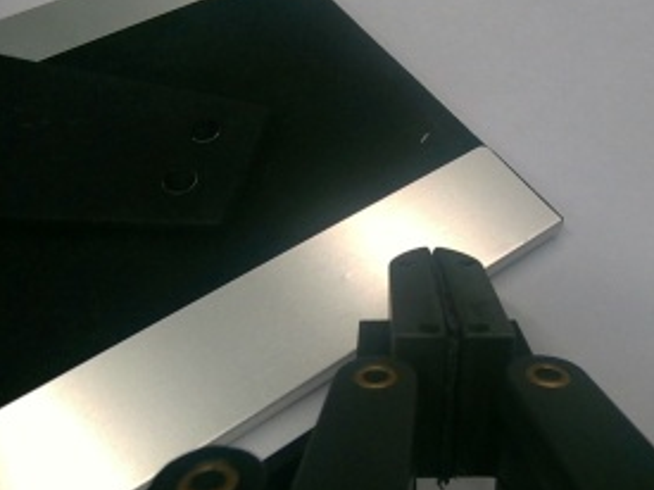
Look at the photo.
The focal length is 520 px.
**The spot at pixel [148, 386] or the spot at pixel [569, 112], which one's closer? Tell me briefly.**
Closer: the spot at pixel [148, 386]

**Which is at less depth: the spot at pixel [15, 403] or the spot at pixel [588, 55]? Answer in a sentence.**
That would be the spot at pixel [15, 403].

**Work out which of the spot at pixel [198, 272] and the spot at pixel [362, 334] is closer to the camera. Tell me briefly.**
The spot at pixel [362, 334], it seems.

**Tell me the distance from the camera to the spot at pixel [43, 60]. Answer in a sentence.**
The spot at pixel [43, 60] sits about 0.171 m away.

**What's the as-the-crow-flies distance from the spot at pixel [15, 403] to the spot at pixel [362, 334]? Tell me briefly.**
0.059 m

